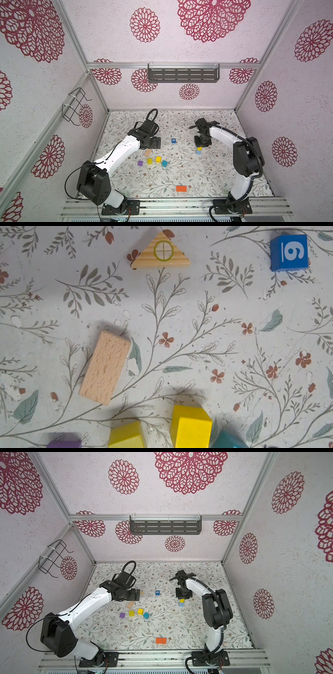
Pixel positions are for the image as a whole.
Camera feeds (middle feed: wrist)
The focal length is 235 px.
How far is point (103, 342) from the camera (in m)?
0.216
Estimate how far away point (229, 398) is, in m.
0.242
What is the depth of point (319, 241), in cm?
24.4
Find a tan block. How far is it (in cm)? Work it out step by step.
Location: (105, 366)
Endpoints: (89, 361), (120, 373)
Size in the image = √((120 - 89)² + (373 - 361)²) = 33 px
True size ≈ 3.0 cm
Depth = focal length × true size / size in the image = 235 × 3.0 / 33 = 21.4 cm
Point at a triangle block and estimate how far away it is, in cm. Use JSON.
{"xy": [161, 252], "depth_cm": 21.8}
